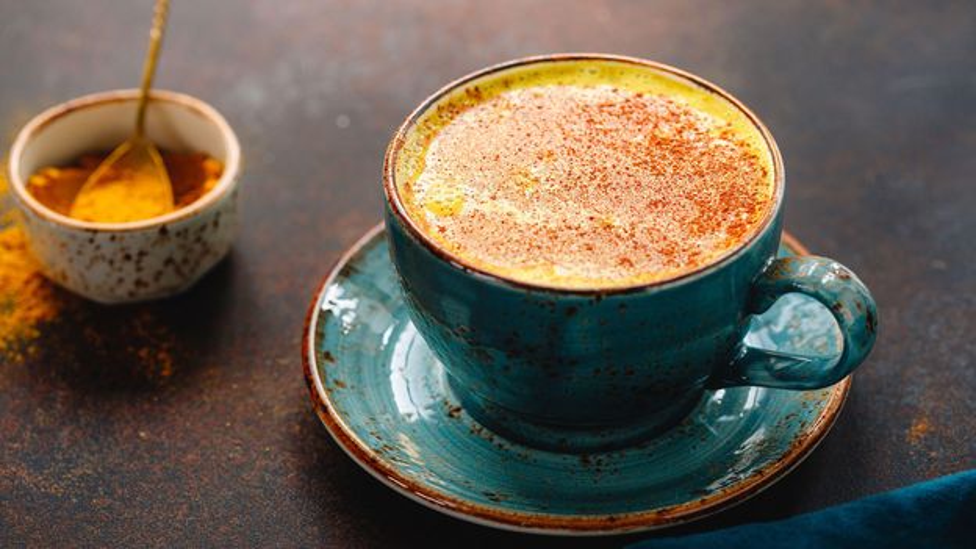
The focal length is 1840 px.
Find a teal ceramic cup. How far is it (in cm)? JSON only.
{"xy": [613, 332], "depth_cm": 45.1}
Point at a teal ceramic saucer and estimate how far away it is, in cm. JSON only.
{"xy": [524, 479], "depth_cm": 48.0}
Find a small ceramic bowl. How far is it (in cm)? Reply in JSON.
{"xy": [129, 241], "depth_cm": 54.6}
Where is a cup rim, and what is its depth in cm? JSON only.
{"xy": [552, 288], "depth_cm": 44.2}
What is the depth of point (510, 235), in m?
0.466
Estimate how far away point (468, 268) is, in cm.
45.0
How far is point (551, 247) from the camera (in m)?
0.462
